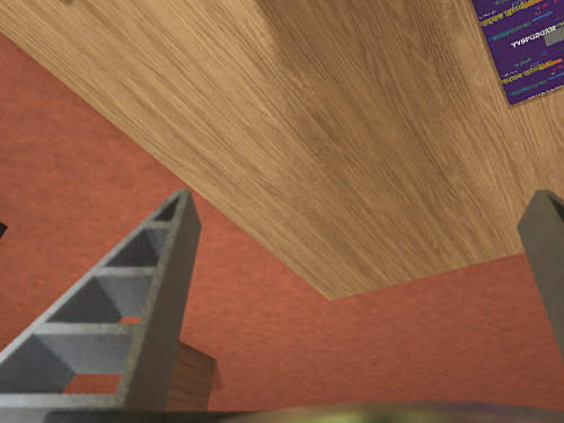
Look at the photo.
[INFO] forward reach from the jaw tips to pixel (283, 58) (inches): 13.5
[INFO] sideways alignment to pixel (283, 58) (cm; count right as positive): -4.7
